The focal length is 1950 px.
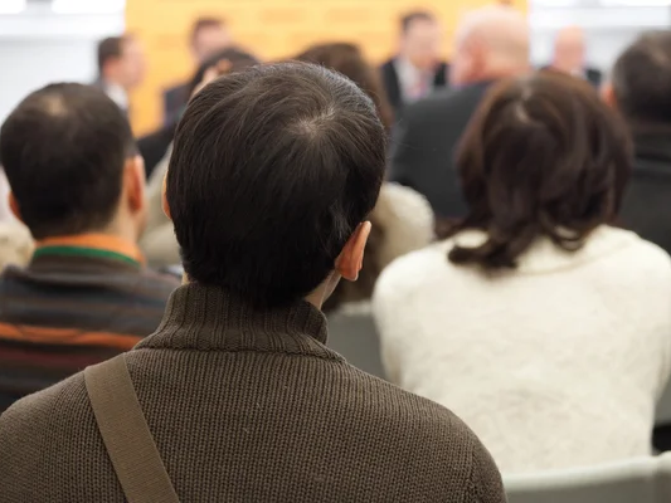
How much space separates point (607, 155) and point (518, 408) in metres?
0.65

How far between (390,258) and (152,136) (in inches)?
93.5

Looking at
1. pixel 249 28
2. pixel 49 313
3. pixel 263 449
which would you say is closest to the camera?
pixel 263 449

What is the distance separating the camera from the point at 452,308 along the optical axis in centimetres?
344

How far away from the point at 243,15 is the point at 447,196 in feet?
29.1

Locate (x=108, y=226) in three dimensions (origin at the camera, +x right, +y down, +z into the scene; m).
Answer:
(-0.40, -0.04, 3.46)

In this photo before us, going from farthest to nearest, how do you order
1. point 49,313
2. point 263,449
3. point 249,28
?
point 249,28 → point 49,313 → point 263,449

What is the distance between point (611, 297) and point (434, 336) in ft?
1.04

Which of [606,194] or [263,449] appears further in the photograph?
[606,194]

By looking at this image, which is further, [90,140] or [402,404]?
[90,140]

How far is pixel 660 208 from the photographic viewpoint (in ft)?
15.9

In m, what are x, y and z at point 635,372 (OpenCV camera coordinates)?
(0.52, 0.21, 3.38)

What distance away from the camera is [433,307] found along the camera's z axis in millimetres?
3470

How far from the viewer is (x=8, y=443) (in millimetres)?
1831

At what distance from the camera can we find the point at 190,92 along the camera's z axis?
5.54 m

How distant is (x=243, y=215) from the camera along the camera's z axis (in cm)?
174

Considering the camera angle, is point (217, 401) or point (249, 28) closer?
point (217, 401)

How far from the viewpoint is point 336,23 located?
15.4 m

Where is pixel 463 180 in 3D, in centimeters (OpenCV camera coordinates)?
(25, -14, 381)

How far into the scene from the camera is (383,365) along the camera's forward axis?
4.18m

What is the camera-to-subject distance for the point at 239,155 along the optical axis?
1.73 m

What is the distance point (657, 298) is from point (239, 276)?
1775 mm

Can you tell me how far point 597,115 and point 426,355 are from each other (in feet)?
1.99
